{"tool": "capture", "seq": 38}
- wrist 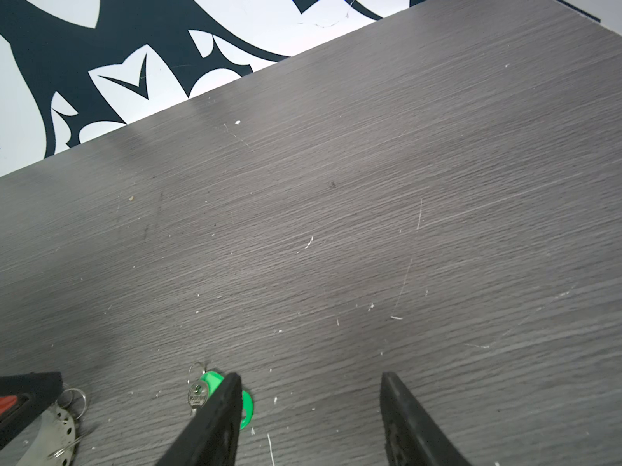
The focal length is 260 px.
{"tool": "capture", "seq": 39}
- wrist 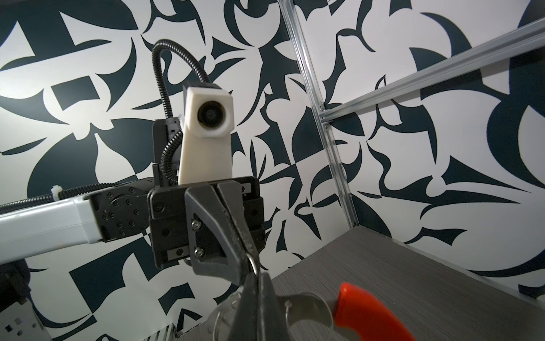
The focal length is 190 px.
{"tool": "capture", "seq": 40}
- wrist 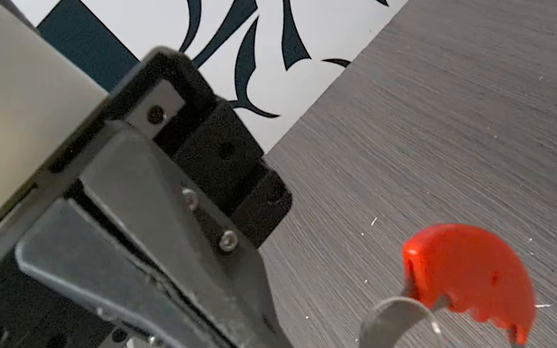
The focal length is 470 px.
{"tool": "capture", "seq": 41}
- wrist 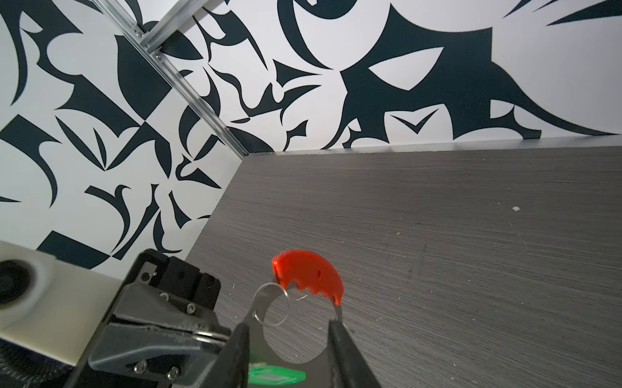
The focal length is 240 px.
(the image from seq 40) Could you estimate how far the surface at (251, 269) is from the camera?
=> 15.1 cm
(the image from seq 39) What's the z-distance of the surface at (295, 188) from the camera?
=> 71.5 cm
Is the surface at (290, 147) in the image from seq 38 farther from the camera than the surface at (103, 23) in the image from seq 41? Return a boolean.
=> false
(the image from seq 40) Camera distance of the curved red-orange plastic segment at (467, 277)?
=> 12.8 cm
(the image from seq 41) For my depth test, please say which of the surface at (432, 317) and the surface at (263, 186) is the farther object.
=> the surface at (263, 186)
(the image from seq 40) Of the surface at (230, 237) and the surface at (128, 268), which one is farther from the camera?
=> the surface at (230, 237)
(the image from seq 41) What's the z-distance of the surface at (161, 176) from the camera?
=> 67.8 cm
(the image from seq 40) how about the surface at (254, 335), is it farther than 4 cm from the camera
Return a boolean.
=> true
